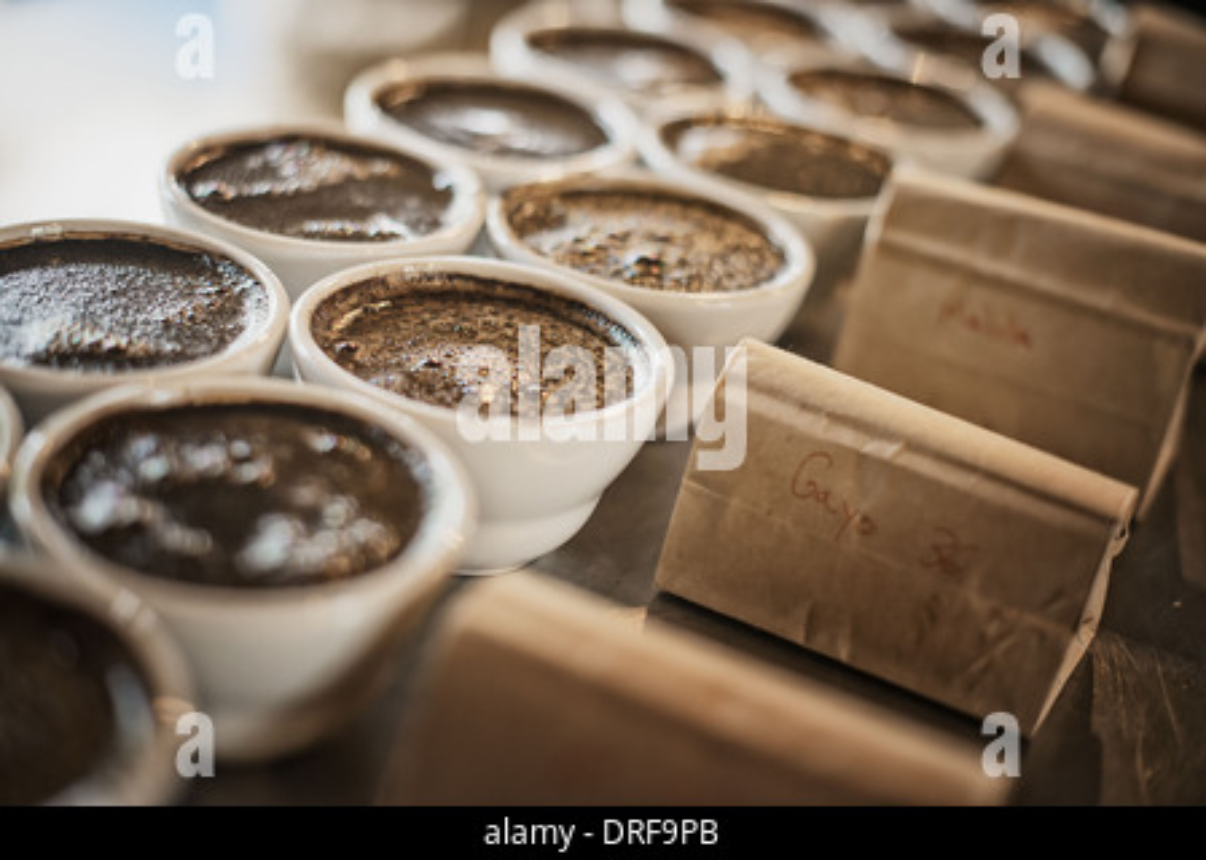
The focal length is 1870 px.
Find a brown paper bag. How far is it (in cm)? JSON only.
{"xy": [643, 718], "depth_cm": 35.8}
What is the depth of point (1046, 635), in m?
0.451
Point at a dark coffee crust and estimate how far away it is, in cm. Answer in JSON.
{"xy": [240, 493], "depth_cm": 41.7}
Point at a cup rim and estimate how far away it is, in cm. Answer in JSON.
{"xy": [235, 597], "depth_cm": 38.0}
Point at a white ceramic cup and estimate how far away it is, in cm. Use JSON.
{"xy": [272, 630], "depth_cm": 37.9}
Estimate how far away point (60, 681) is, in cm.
37.0
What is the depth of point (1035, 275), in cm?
55.7
